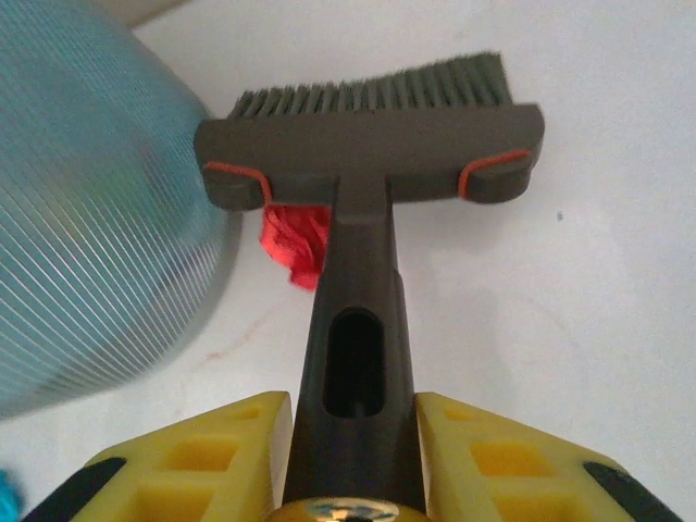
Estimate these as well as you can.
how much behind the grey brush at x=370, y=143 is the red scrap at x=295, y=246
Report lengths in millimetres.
50
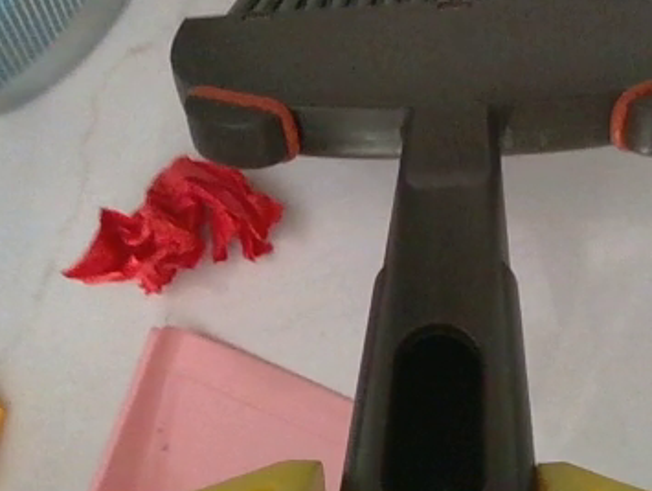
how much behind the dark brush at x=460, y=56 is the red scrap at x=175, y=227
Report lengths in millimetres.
95
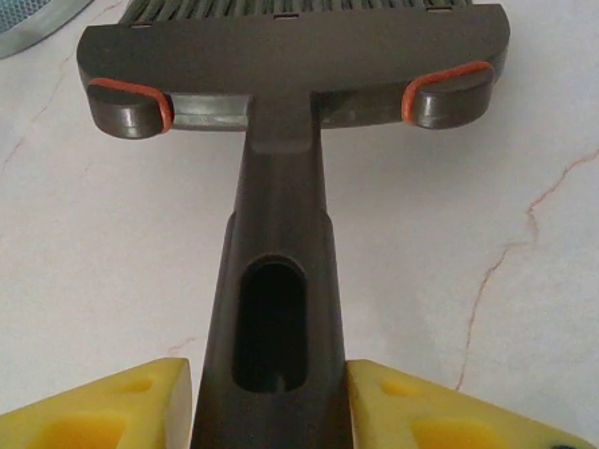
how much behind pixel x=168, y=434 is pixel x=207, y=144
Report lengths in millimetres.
162
